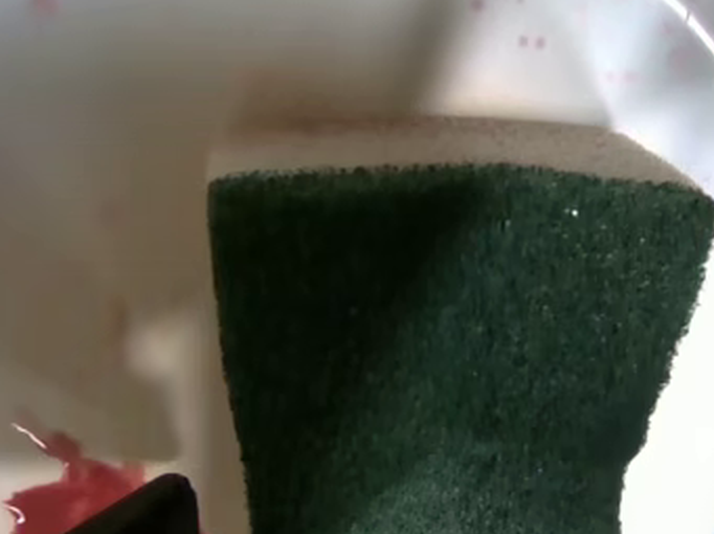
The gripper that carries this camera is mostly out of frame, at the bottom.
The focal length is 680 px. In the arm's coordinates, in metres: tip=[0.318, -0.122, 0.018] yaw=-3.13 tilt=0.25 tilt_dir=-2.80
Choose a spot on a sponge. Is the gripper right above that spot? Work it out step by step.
Sponge: at (461, 394)
Spot straight below the gripper: (455, 510)
Gap right in the picture ≈ -0.001 m
Gap up in the picture ≈ 0.025 m
Picture right, in the arm's axes = (cos(yaw), sin(yaw)) = (cos(-3.13), sin(-3.13)) = (-1.000, -0.012)
Picture up, in the arm's axes = (-sin(yaw), cos(yaw)) = (0.012, -1.000)
Move = gap right · picture right + gap up · picture up = -0.001 · (-1.000, -0.012) + 0.025 · (0.012, -1.000) = (0.001, -0.025) m
Target = tip + move = (0.318, -0.122) + (0.001, -0.025) = (0.319, -0.147) m
Distance to move = √(0.001² + (-0.025)²) = 0.025 m
Lined up (within 0.02 m)? 0.025 ≥ 0.02, so no
